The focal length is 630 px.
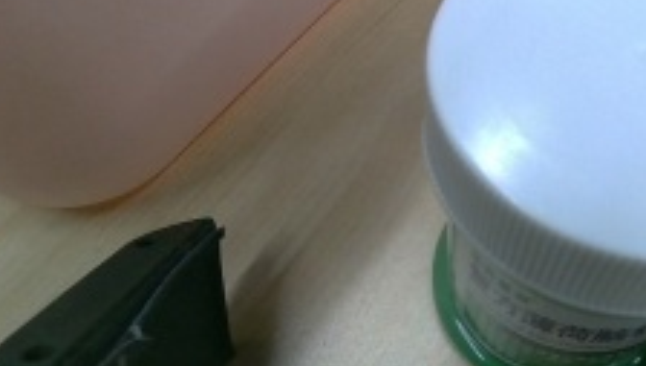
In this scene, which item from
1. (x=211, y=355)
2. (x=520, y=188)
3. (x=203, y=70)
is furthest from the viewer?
(x=203, y=70)

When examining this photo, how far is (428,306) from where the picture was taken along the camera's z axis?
0.099 meters

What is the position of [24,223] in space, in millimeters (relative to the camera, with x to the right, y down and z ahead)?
(-50, 7, 118)

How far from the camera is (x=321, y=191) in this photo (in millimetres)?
113

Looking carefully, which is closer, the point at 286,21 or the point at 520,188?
the point at 520,188

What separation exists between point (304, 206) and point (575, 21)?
6.5cm

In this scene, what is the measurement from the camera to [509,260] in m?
0.054

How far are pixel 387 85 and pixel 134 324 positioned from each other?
7.1cm

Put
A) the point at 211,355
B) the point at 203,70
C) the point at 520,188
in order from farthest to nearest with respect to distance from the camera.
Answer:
1. the point at 203,70
2. the point at 211,355
3. the point at 520,188

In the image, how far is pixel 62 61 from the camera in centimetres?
9.0

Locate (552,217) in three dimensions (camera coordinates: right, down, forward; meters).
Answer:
(0.018, 0.003, 0.046)

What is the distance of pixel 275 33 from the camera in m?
0.122

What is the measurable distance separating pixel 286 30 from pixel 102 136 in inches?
1.61

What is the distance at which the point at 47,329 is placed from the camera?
65mm

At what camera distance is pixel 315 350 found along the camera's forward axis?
0.323 feet

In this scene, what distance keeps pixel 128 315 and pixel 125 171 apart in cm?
4.6

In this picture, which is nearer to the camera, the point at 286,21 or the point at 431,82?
the point at 431,82

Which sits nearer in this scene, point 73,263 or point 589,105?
point 589,105

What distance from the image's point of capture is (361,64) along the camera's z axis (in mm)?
126

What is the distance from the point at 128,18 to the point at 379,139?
0.046 m

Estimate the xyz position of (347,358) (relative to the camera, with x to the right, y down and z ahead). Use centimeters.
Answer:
(0.4, 2.7, 9.7)

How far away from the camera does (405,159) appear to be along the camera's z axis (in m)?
0.114

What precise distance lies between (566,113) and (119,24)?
0.065 metres
